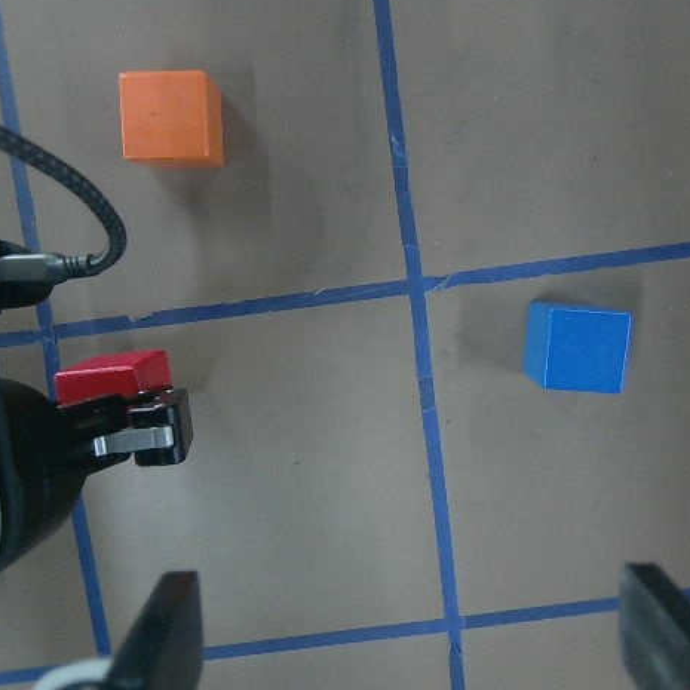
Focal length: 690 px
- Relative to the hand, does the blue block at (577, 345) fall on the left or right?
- Hmm, right.
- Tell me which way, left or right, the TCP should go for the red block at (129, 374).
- Left, I think.
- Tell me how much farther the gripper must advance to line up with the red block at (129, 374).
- About 0.228 m.
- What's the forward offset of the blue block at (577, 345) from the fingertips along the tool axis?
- I'd say 0.248 m.
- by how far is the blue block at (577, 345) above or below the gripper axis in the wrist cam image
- A correction of 0.024 m up.
